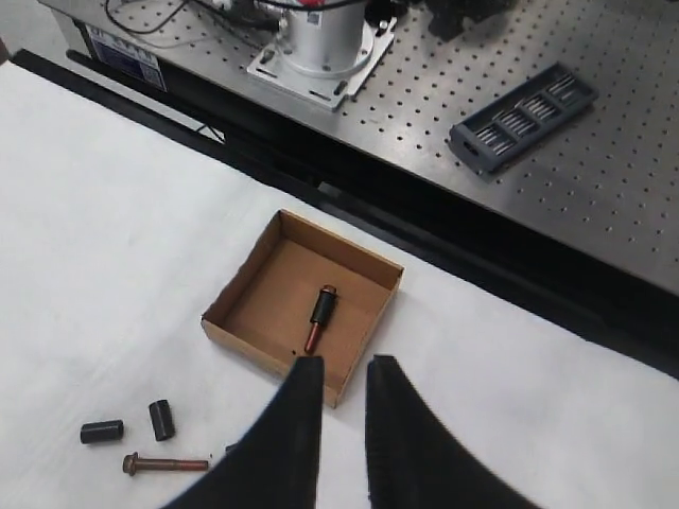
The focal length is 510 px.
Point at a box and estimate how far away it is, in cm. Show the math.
Pixel: (247, 343)
Opposite edges: (265, 370), (335, 234)
Span in pixels = √((335 − 265)² + (370 − 234)²) = 153 px
Physical span ≈ 15.2 cm
Distance from the camera = focal length × physical span ÷ span in pixels = 510 × 15.2 ÷ 153 = 50.7 cm
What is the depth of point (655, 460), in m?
0.49
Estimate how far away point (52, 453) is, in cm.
47.6
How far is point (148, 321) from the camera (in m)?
0.54
